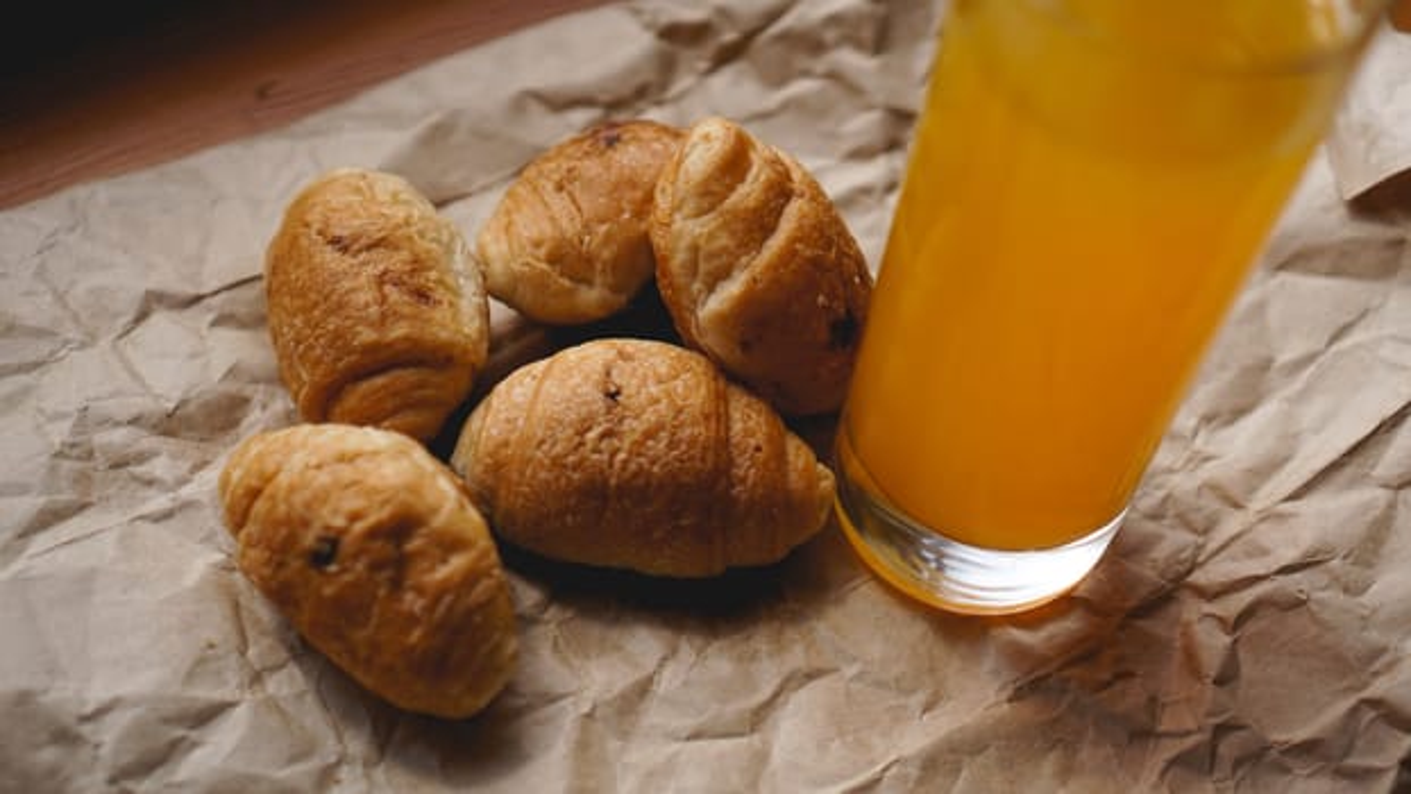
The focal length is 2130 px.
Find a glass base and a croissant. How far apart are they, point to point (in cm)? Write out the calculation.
Glass base: at (960, 561), depth ≈ 40.6 cm
Croissant: at (638, 463), depth ≈ 39.2 cm
Offset in the image plane ≈ 6.4 cm
Depth offset = 40.6 − 39.2 = 1.4 cm
Straight-line distance = √(offset in the image plane² + depth offset²) = √(6.4² + 1.4²) = 6.6 cm
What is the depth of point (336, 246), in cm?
40.6
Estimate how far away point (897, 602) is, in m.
0.414
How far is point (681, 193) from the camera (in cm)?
40.6
